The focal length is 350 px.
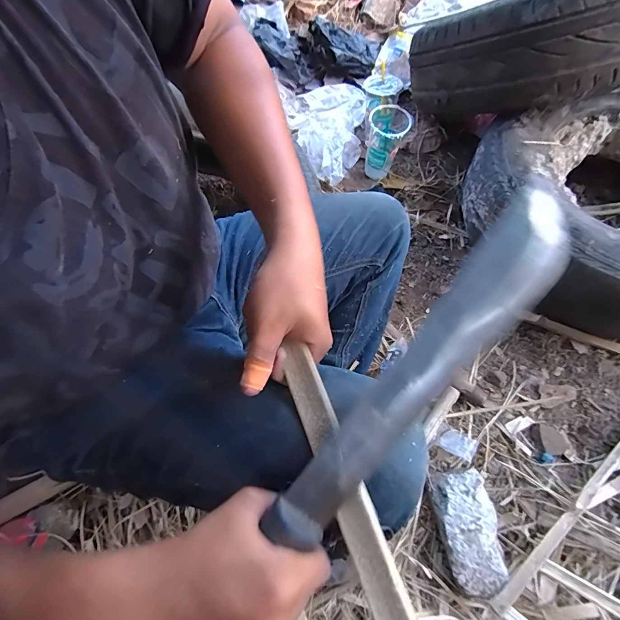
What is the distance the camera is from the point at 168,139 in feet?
0.908

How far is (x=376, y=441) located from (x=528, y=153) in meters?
0.670

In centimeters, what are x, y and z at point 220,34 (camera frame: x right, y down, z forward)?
(-7.7, -23.6, 30.2)

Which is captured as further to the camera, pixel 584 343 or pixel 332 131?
pixel 332 131

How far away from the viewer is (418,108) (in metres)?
0.992

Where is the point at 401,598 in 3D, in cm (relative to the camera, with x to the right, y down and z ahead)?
(5.4, 17.0, 20.7)

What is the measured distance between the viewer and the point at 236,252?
501 mm

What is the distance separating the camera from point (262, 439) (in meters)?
0.266

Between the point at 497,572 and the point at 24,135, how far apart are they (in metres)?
0.724

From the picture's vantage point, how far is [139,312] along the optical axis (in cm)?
31.9

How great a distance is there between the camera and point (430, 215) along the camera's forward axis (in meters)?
0.844

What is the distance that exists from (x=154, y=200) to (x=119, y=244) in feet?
0.146

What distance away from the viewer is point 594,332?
68.7cm

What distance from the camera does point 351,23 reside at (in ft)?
3.800

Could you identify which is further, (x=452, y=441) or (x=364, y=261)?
(x=452, y=441)

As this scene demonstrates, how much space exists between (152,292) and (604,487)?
74.1 centimetres

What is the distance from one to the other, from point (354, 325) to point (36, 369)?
41.6cm

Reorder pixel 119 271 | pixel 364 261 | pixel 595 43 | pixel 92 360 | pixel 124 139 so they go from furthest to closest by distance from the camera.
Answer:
pixel 595 43 > pixel 364 261 > pixel 92 360 > pixel 119 271 > pixel 124 139

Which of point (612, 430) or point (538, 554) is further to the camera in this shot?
point (612, 430)

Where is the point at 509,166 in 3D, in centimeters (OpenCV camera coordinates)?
(36.8, -26.5, 64.7)

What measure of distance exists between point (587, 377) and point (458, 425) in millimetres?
280

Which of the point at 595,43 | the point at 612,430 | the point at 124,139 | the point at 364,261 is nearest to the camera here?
the point at 124,139

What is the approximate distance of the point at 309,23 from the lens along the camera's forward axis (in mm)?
1139
